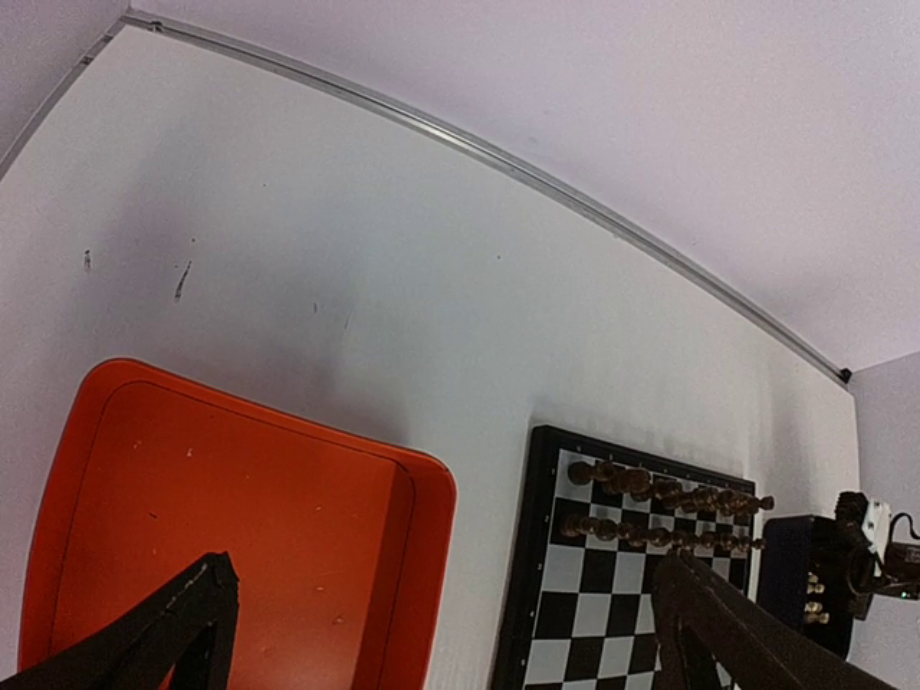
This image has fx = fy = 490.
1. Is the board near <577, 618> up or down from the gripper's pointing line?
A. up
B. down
B. down
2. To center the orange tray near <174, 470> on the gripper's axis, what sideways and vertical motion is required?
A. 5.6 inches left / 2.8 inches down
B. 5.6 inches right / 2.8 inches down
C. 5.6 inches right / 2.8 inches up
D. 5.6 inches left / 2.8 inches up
A. 5.6 inches left / 2.8 inches down
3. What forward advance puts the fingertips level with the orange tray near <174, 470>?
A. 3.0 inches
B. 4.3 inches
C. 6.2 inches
B. 4.3 inches
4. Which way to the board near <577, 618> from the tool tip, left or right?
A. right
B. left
A. right
